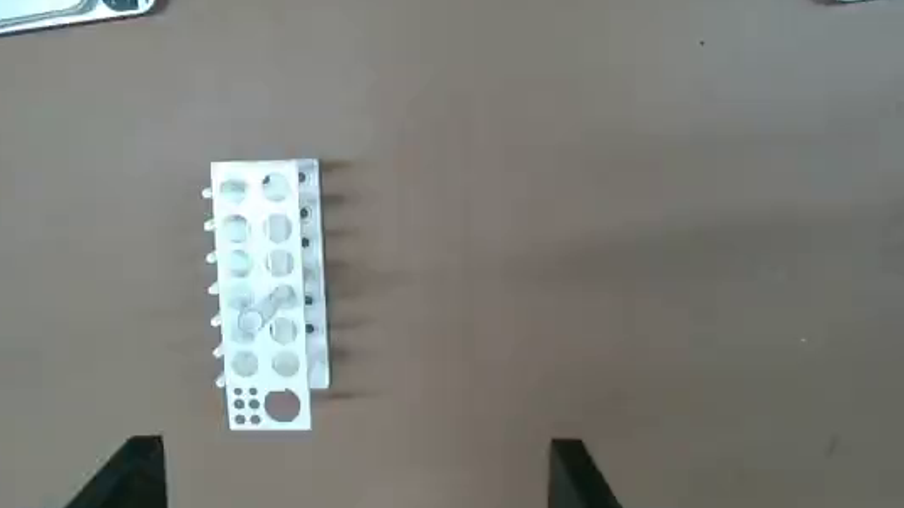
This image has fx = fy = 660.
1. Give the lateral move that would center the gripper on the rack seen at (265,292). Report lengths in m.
Left 0.104 m.
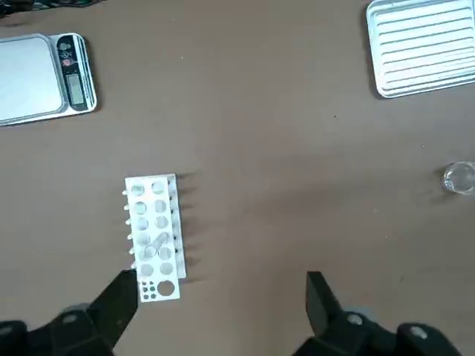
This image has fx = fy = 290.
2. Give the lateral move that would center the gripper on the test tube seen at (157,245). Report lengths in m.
Left 0.142 m.
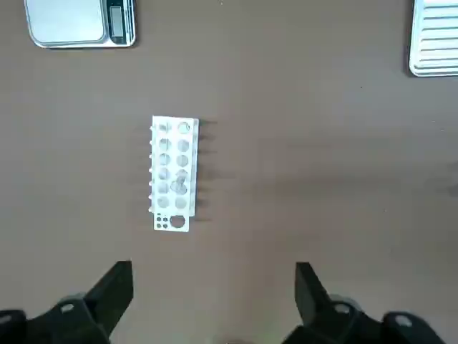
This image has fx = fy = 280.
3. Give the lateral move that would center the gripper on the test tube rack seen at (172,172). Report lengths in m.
Left 0.109 m.
